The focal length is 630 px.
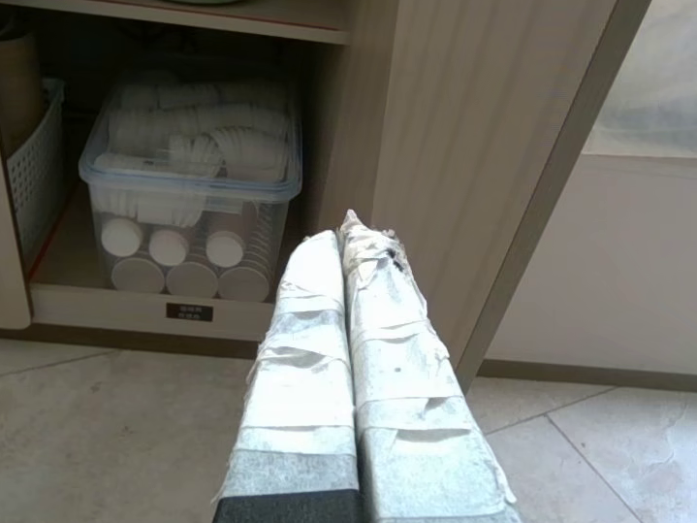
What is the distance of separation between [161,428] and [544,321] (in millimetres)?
594

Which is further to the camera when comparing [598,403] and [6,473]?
[598,403]

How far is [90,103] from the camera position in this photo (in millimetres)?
1130

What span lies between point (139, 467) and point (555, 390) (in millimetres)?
671

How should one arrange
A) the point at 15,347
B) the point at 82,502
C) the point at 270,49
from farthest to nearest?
1. the point at 270,49
2. the point at 15,347
3. the point at 82,502

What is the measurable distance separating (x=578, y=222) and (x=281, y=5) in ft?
1.601

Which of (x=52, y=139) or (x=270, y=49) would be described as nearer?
(x=52, y=139)

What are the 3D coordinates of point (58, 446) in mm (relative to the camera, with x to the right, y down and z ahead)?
(-396, 253, 813)

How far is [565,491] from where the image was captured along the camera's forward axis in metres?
0.911

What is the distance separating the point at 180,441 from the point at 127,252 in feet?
0.928

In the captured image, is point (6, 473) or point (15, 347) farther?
point (15, 347)

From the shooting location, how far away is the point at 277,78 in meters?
1.151

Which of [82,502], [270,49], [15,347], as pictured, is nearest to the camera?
[82,502]

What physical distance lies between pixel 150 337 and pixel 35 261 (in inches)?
8.94

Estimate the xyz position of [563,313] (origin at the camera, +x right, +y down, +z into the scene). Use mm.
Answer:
(323, 80, 975)

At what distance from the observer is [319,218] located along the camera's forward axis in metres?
0.849

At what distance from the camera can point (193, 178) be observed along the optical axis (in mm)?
827

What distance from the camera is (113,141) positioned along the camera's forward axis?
0.909 metres

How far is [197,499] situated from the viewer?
79.4 cm

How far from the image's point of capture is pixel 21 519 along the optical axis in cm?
72.6

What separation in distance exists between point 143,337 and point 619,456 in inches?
29.84

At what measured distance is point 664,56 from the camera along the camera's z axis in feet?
2.627

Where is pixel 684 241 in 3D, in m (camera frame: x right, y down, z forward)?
(0.460, -0.027, 0.903)
